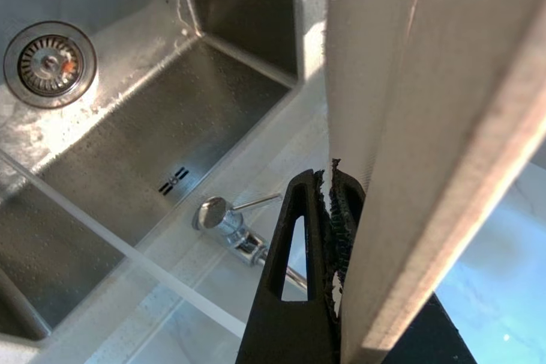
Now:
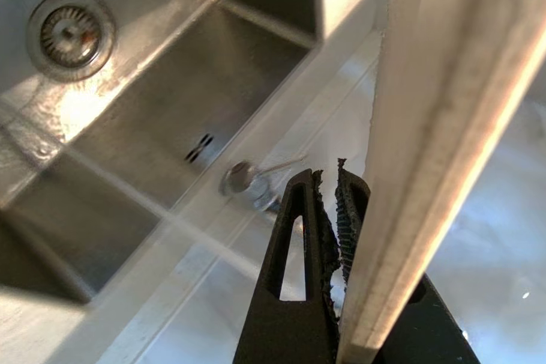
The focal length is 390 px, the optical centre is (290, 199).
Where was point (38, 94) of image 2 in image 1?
[10, 119]
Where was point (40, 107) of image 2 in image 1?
[11, 132]
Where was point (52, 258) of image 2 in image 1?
[9, 289]
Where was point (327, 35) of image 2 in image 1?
[307, 76]
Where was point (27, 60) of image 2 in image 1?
[3, 86]
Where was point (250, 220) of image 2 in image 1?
[222, 256]
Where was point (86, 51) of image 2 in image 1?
[65, 80]
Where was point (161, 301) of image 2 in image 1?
[123, 337]
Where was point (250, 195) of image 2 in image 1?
[223, 230]
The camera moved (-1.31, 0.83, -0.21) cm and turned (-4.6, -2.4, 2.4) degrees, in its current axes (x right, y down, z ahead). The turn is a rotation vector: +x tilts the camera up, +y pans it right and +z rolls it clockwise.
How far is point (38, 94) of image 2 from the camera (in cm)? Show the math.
In image 1: (10, 119)
Lens distortion: small
Without the rotation = (10, 119) rotated by (4.6, 2.4, -2.4) degrees = (26, 100)
Shift in x = 26 - 38 = -12 px
Pixels from centre = 26 - 290 = -264 px
Depth = (focal length * move right - pixels from centre * move ahead) / shift = (390 * (-1.31) - (-264) * (-0.21)) / (-12) = (-510.9 - 55.44) / (-12) = -566.34 / (-12) = 47.2 cm
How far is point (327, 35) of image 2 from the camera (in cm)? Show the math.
In image 1: (307, 76)
Lens distortion: small
Without the rotation = (307, 76) rotated by (4.6, 2.4, -2.4) degrees = (318, 39)
Shift in x = 318 - 327 = -9 px, too small to triangulate
Depth: about 59.5 cm
